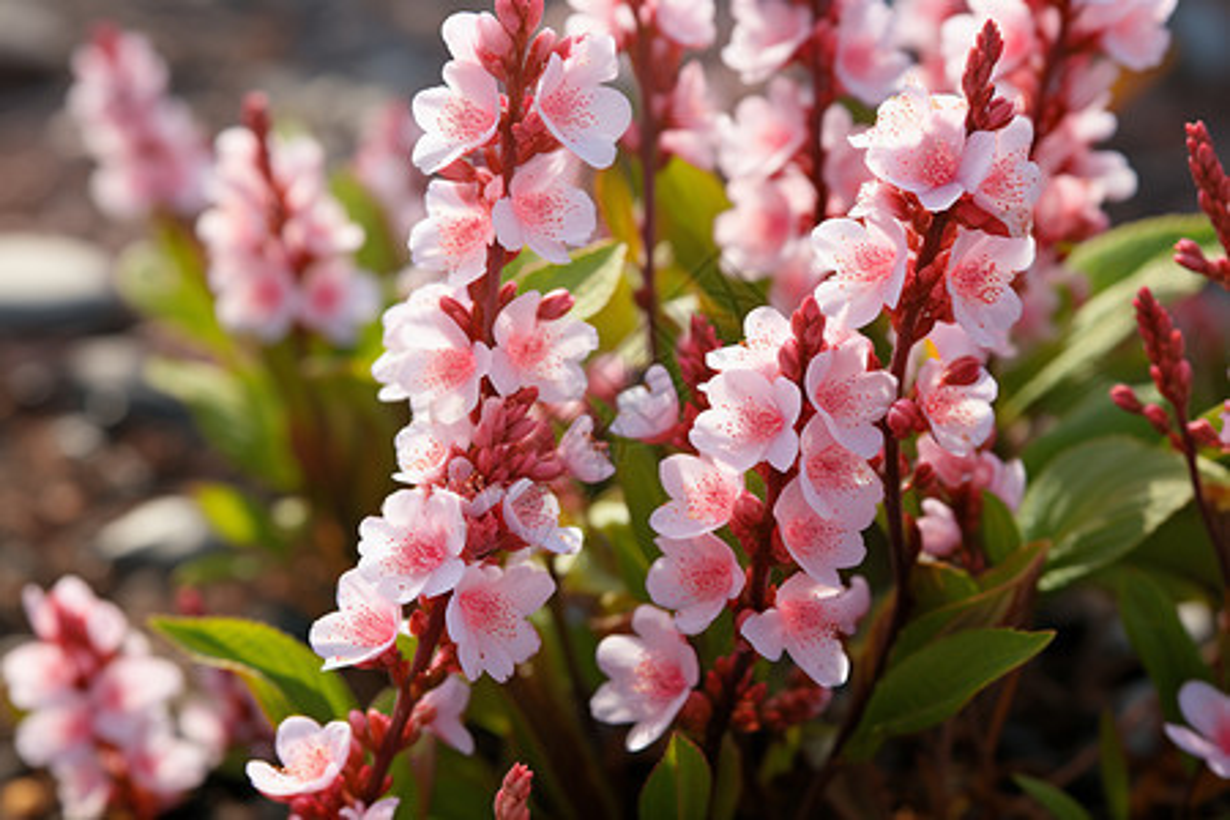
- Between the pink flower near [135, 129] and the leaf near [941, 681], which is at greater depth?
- the pink flower
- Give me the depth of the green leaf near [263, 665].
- 28.8 centimeters
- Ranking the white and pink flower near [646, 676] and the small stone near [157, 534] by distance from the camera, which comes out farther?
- the small stone
